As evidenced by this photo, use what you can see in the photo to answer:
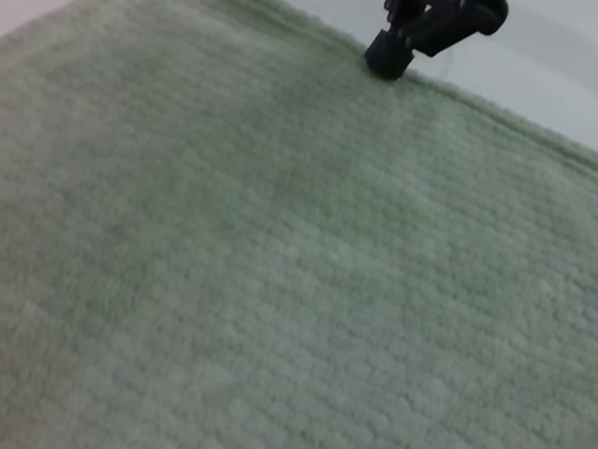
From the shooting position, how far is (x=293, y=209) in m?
0.359

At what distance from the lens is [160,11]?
44.3cm

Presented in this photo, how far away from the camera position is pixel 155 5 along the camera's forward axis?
44.5 cm

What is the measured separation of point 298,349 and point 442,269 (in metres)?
0.083

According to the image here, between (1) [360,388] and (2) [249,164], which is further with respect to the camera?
(2) [249,164]

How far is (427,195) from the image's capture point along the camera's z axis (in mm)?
388

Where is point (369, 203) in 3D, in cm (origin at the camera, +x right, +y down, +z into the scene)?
(3.3, -1.0, 37.4)

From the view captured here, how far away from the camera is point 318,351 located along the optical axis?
1.015 feet

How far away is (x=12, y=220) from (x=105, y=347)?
2.74 inches

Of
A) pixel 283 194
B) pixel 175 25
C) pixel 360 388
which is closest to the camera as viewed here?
pixel 360 388

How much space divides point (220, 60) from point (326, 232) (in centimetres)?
12.6

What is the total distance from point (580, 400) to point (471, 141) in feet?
0.517

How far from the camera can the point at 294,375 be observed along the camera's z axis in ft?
0.982

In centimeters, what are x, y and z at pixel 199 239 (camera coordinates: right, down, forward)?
(-4.1, 0.6, 33.6)

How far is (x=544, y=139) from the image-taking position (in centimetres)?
43.5

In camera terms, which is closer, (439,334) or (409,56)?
(439,334)

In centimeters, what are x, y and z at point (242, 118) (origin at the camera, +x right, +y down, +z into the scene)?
(-2.7, -5.2, 39.6)

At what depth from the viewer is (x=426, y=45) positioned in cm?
40.1

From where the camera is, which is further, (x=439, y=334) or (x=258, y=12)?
(x=258, y=12)

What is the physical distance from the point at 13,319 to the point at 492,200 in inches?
8.89

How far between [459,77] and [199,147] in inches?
7.16

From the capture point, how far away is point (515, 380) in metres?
0.320

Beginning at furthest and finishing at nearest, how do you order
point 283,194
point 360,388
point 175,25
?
point 175,25, point 283,194, point 360,388
